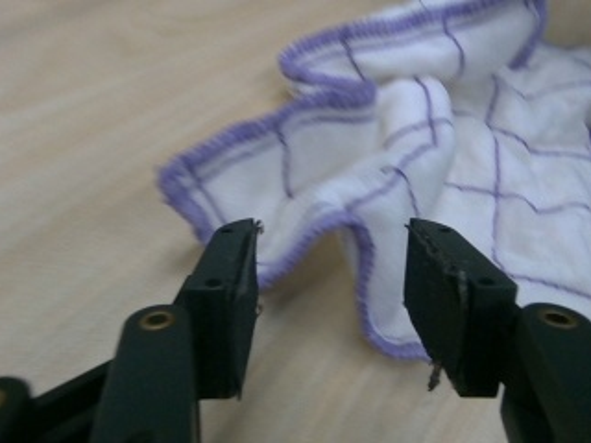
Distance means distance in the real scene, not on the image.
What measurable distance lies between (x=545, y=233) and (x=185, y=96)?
6.64 inches

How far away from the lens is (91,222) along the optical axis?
0.135 m

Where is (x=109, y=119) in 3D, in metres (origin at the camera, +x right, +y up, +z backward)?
(-0.073, 0.041, -0.159)

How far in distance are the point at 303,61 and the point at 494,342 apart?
150 millimetres

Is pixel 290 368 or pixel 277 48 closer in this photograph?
pixel 290 368

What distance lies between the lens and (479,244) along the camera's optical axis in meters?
0.165

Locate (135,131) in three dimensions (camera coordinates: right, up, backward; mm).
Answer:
(-63, 35, -159)

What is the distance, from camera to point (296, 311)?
13.5 centimetres

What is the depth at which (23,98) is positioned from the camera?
15.5 cm

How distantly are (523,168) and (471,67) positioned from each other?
0.185 ft

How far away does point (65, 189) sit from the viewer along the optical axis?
0.456ft

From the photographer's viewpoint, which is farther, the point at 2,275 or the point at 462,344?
the point at 2,275

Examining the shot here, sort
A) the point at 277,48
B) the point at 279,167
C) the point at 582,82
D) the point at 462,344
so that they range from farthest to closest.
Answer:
the point at 582,82 → the point at 277,48 → the point at 279,167 → the point at 462,344

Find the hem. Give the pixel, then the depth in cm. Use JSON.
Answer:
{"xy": [364, 250], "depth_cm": 13.0}

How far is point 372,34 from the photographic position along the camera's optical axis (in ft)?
0.587

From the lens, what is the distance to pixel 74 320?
0.386ft

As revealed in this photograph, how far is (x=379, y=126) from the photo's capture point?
0.535ft

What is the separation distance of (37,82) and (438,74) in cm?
17.1
